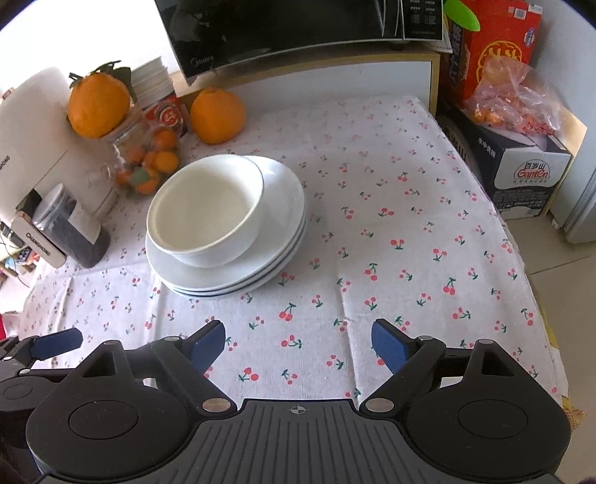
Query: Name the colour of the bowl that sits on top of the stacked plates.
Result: The bowl is white.
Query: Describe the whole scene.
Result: A table covered with a white cherry-print cloth holds a white bowl on a stack of plates, with orange fruits and jars to the left. A dark-fronted appliance stands at the back, and boxes and a clear plastic bag are on the right. Two black gripper parts with blue tips reach in from the bottom.
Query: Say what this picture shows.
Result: It shows a robot gripper in front of a cloth-covered table with white dishes, orange fruits and jars on it.
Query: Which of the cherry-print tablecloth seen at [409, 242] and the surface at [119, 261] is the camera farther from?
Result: surface at [119, 261]
